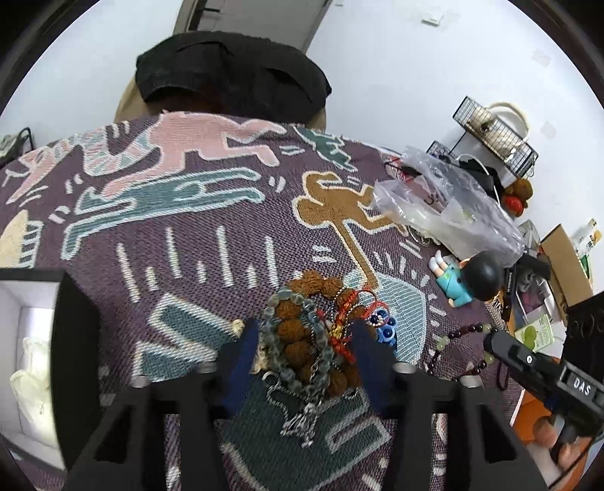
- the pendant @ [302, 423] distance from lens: 13.2 centimetres
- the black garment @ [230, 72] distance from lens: 36.8 centimetres
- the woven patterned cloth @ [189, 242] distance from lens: 18.5 centimetres
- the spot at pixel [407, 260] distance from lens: 28.4 centimetres
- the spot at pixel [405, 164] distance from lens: 34.1 centimetres
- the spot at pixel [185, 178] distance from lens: 22.6 centimetres
